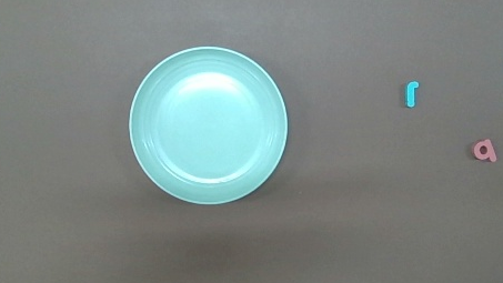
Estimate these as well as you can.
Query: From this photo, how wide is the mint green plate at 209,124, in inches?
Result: It measures about 7.7 inches.
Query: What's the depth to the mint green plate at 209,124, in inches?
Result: Looks like 21.8 inches.
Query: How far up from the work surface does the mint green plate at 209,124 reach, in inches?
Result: I'd say 0.8 inches.
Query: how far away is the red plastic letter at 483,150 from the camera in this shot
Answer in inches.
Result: About 22.3 inches.
